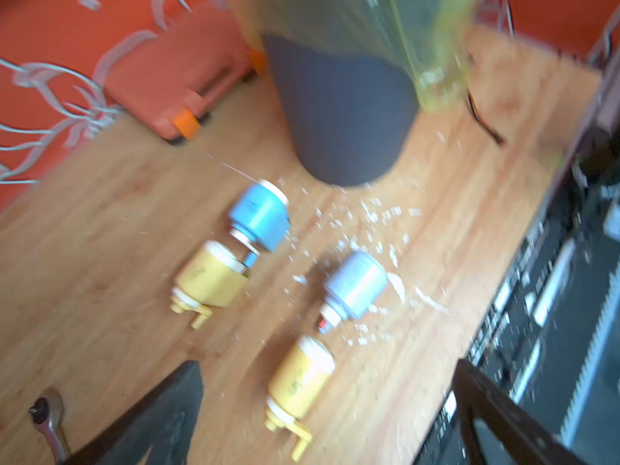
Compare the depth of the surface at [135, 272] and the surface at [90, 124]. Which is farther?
The surface at [90, 124].
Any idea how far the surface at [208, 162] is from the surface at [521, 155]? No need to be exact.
About 52 cm.
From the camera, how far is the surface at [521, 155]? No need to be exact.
About 40 cm.
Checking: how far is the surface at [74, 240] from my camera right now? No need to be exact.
About 43 cm.
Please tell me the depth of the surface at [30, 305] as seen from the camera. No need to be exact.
About 41 cm.
